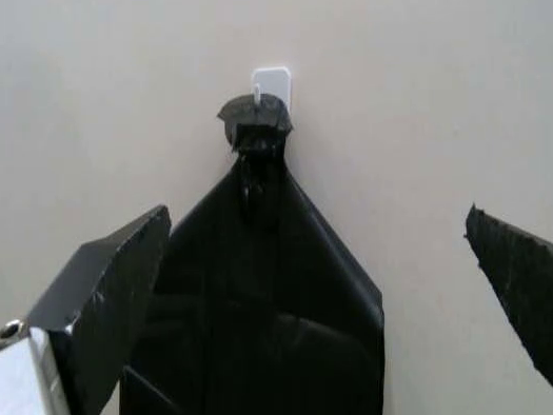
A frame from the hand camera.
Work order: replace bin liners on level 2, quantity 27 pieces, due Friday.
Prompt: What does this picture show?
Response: A plastic bag hangs from a small hook on a plain wall, with the dark fingers of a gripper at the edges of the view.

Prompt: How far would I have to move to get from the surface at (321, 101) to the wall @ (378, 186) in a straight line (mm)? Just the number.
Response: 96

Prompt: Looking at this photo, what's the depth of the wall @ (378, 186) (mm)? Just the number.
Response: 354

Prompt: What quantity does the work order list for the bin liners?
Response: 27 pieces

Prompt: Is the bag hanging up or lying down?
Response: It is hanging up.

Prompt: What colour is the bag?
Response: The bag is black.

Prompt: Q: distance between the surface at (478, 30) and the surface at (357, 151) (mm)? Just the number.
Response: 143

